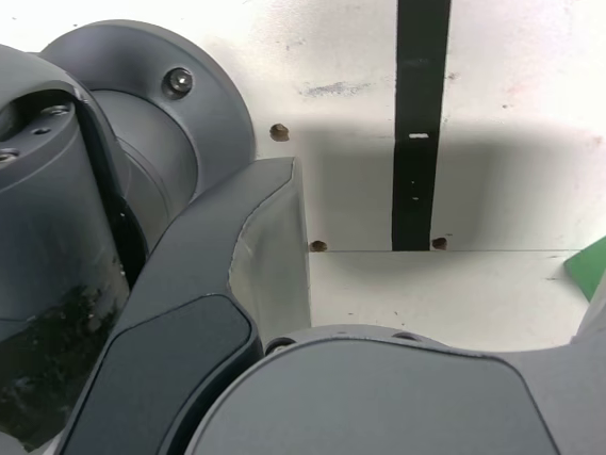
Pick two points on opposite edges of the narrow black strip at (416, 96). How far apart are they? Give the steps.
Physical span ≈ 2.0 cm
Edges: (395, 96), (442, 97)
Apparent span = √((442 - 395)² + (97 - 96)²) = 47 px
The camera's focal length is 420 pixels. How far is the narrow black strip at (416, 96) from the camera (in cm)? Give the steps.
Depth = focal length × physical span / apparent span = 420 × 2.0 / 47 = 17.9 cm
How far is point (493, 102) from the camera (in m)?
0.175
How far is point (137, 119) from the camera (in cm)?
15.3
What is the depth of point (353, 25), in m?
0.162
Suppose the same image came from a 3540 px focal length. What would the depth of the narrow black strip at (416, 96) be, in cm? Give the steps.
Depth = focal length × physical span / apparent span = 3540 × 2.0 / 47 = 150.6 cm
